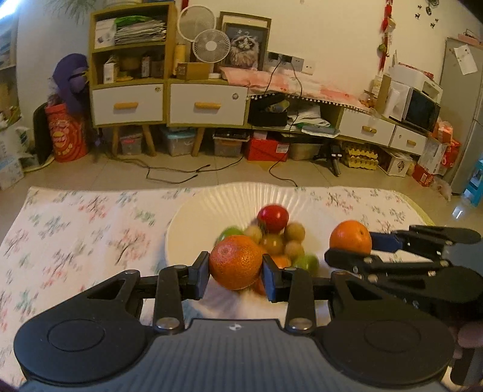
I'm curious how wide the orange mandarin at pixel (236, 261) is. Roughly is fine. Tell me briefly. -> Looks like 34 mm.
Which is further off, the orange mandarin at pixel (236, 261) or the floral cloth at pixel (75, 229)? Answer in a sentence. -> That's the floral cloth.
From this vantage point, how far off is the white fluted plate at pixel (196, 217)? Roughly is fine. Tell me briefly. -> Roughly 256 mm from the viewpoint.
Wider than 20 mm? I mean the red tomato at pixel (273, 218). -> Yes
